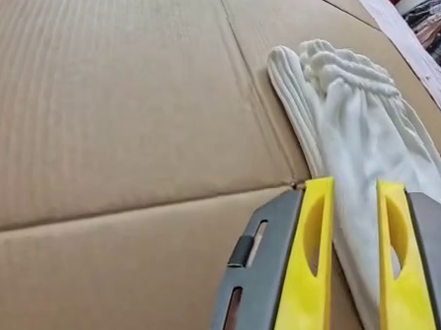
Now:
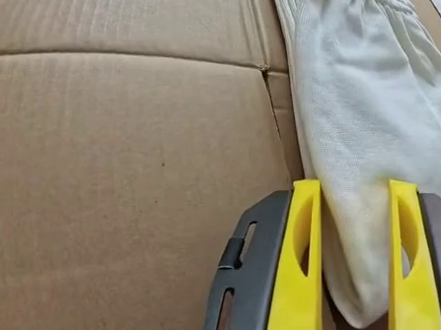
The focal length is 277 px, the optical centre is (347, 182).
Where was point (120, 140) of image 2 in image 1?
[204, 288]
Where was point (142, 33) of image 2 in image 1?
[183, 170]
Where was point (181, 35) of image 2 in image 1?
[217, 166]
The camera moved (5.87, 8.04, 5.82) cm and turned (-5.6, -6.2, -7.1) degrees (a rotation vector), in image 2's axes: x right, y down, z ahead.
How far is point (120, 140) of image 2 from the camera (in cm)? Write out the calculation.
Match in image 1: (204, 288)
Lens distortion: too large to triangulate
Depth by eye ≈ 15.5 cm
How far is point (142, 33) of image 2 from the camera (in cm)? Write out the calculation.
Match in image 1: (183, 170)
Lens distortion: too large to triangulate
Depth by eye ≈ 18.3 cm
